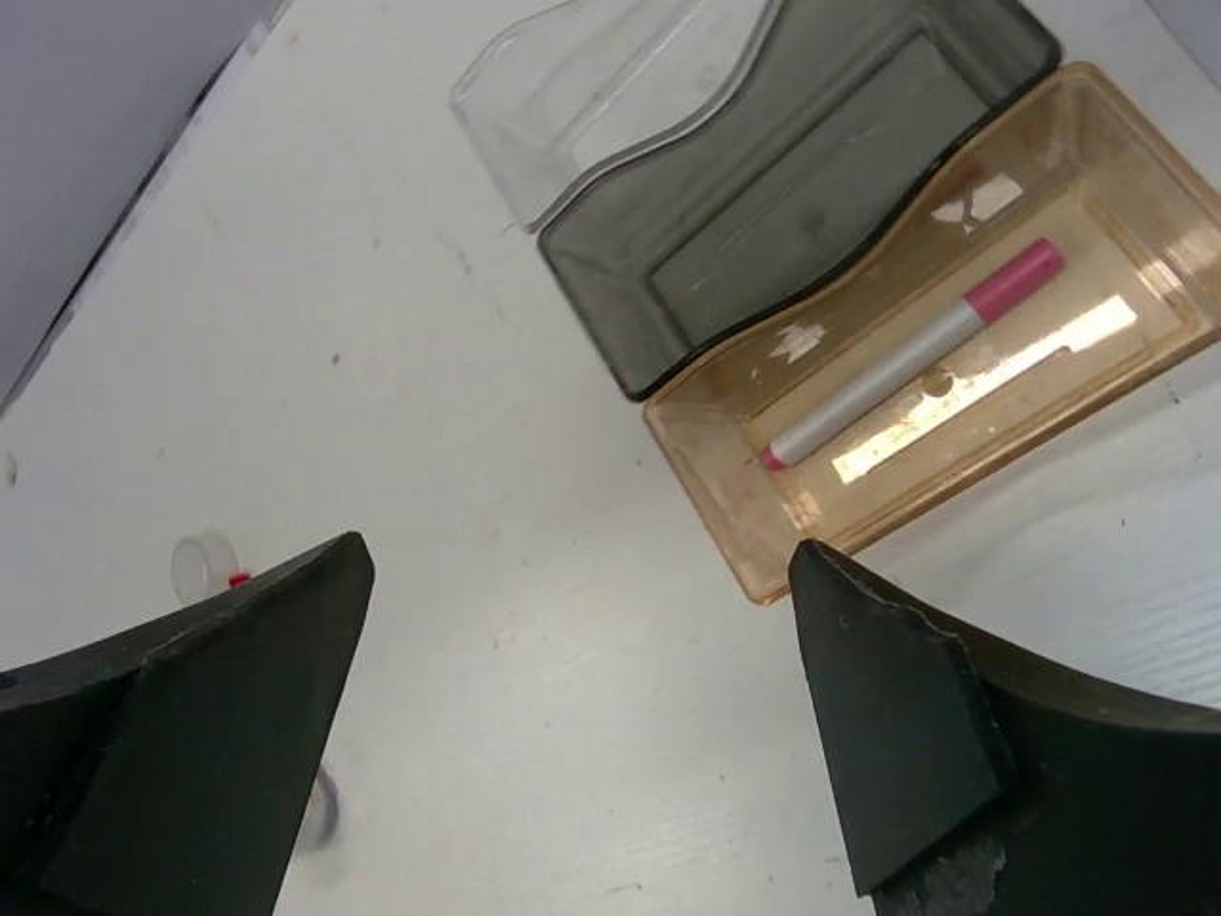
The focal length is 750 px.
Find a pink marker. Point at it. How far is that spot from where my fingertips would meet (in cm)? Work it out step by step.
Where the fingertips would meet: pixel (579, 552), depth ≈ 14.9 cm
Pink marker: pixel (1040, 262), depth ≈ 24.3 cm
Ahead = object depth − fingertip depth = 24.3 − 14.9 = 9.4 cm
Right of the fingertips ≈ 14.8 cm
Down from the fingertips ≈ -8.5 cm
Total distance = √(ahead² + right² + down²) = √(9.4² + 14.8² + (-8.5)²) = 19.5 cm
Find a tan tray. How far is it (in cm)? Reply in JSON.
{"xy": [1071, 170], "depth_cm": 24.6}
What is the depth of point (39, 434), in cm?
66.4
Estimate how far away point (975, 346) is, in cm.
26.3
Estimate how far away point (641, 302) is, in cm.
32.4
